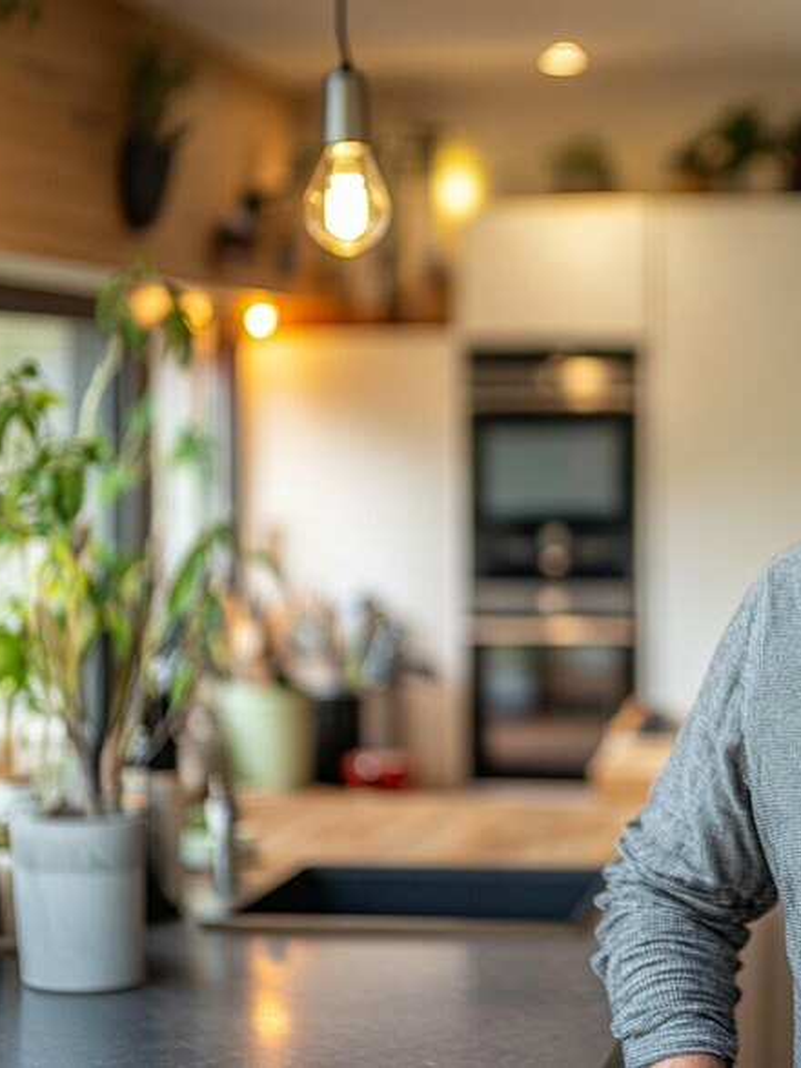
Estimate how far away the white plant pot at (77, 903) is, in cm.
243.8
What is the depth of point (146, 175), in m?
4.074
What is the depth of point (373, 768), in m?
5.039
